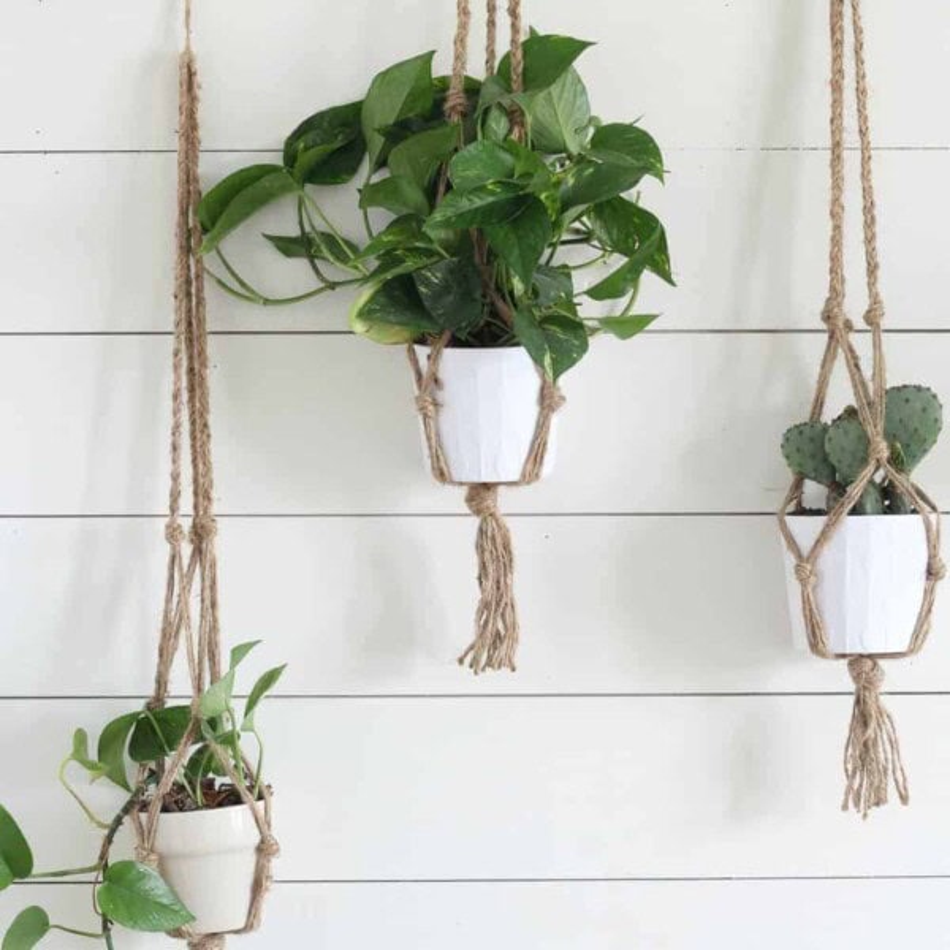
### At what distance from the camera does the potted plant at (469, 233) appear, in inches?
63.7 in.

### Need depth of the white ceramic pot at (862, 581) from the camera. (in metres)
1.622 m.

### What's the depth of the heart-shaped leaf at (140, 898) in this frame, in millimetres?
1588 mm.

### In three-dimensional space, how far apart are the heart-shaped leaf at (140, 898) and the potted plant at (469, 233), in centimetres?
60.8 cm.

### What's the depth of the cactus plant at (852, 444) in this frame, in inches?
64.7 in.

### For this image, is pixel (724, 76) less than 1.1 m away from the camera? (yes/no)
No.

